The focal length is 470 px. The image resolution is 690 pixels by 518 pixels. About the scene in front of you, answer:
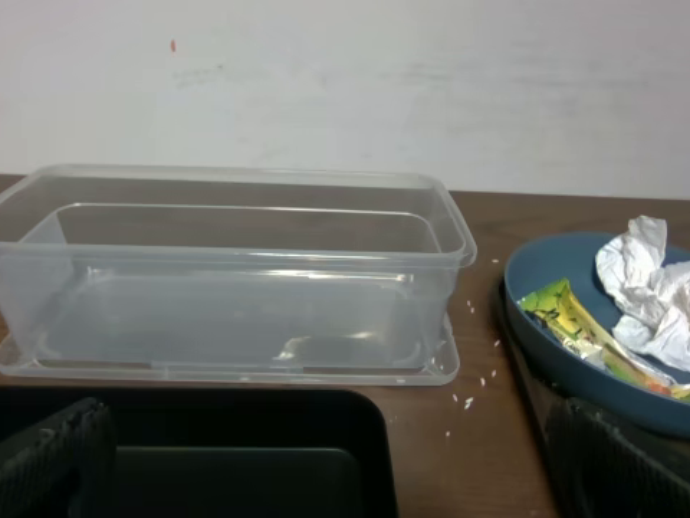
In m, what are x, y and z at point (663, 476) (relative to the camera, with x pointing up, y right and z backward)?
(-0.031, 0.046, -0.068)

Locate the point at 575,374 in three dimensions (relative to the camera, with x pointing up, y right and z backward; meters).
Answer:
(-0.072, 0.143, -0.293)

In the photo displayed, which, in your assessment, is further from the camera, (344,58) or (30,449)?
(344,58)

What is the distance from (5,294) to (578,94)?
597 mm

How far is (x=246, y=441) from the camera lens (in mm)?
273

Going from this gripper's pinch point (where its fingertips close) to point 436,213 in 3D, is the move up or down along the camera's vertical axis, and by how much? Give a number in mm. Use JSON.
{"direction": "up", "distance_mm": 68}

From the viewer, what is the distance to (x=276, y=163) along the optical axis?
23.36 inches

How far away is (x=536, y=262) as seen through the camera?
0.40m

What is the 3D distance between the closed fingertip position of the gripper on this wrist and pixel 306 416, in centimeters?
18.4

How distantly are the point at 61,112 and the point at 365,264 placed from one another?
494 mm

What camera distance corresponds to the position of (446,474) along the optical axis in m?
0.27

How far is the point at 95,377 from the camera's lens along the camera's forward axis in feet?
1.03

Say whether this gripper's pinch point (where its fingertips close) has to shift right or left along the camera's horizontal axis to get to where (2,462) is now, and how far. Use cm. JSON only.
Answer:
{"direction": "left", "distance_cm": 4.5}

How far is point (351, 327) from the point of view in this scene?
312 mm

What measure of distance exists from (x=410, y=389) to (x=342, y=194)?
161mm

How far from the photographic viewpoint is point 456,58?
531 mm

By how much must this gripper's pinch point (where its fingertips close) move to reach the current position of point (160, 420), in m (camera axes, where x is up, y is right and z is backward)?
(-0.059, -0.102, -0.169)

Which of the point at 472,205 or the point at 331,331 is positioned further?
the point at 472,205

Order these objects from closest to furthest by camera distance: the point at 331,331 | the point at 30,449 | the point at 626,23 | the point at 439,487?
the point at 30,449, the point at 439,487, the point at 331,331, the point at 626,23

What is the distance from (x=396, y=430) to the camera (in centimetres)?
29.3

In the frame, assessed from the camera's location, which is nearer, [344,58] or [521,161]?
[344,58]

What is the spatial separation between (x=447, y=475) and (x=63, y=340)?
10.39 inches

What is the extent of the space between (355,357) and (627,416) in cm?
16.9

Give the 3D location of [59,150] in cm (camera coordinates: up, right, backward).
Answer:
(13.9, -36.6, -58.2)

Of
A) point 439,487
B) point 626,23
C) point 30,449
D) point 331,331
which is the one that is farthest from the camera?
point 626,23

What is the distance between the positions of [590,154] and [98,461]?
0.64 meters

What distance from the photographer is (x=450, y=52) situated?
0.53 meters
